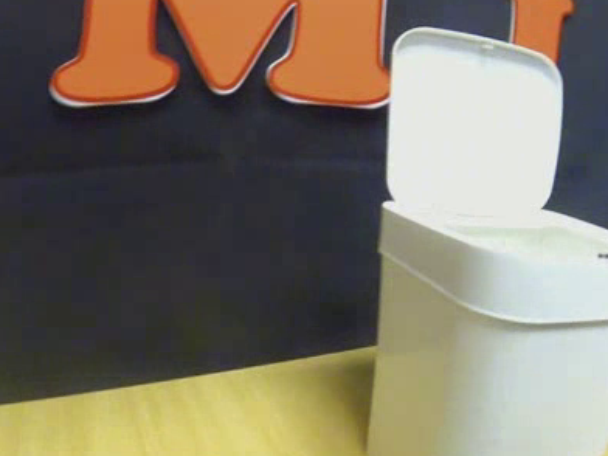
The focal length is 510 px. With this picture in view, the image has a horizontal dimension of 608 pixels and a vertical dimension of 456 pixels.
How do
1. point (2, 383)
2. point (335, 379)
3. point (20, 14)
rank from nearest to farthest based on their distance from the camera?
1. point (20, 14)
2. point (2, 383)
3. point (335, 379)

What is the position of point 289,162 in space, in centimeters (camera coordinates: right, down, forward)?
(-0.8, -4.8, 31.2)

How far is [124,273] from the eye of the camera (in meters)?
0.292

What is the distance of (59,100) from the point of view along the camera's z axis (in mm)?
237

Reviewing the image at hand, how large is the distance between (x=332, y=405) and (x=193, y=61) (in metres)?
0.280

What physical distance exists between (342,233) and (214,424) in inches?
6.88

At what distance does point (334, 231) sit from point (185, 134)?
0.127 meters

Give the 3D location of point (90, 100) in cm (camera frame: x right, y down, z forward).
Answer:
(-10.9, -8.5, 24.6)

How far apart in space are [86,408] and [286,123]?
0.854ft

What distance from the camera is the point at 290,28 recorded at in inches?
10.86

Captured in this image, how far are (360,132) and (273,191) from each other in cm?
7.3

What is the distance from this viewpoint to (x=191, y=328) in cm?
32.6

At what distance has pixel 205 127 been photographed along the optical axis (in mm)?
281

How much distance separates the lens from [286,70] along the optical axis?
285mm

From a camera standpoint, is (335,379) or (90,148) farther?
(335,379)

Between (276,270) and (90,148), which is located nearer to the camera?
(90,148)

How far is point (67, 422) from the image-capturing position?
28.9 cm

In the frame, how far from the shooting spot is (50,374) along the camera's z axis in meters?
0.288

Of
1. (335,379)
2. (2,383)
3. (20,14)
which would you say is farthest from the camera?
(335,379)

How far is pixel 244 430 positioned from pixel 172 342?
0.086 m

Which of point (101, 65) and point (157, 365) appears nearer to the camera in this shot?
point (101, 65)

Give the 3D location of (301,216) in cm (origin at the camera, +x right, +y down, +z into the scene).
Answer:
(-0.1, -0.9, 32.9)

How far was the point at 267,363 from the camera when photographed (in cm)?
36.3
